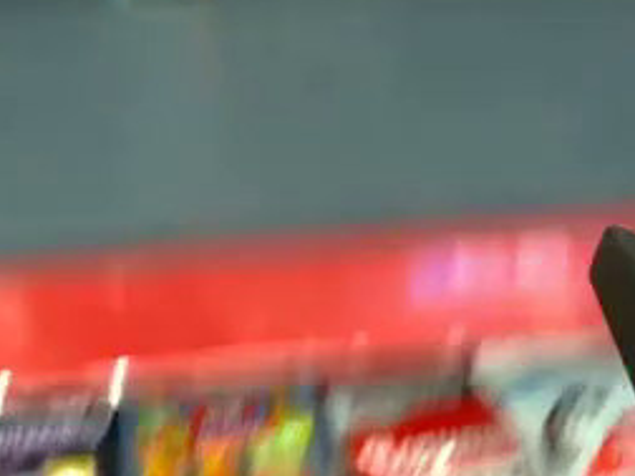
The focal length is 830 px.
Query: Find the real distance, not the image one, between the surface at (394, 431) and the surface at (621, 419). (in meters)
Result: They're about 0.176 meters apart.
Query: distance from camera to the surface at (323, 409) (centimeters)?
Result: 66.7 centimeters.
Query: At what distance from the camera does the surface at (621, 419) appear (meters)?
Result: Somewhere near 0.656 meters.
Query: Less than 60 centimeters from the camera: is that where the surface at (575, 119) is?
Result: Yep.
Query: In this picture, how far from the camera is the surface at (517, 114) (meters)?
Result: The surface at (517, 114) sits about 0.298 meters away.
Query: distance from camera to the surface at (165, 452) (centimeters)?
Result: The surface at (165, 452) sits about 60.0 centimeters away.
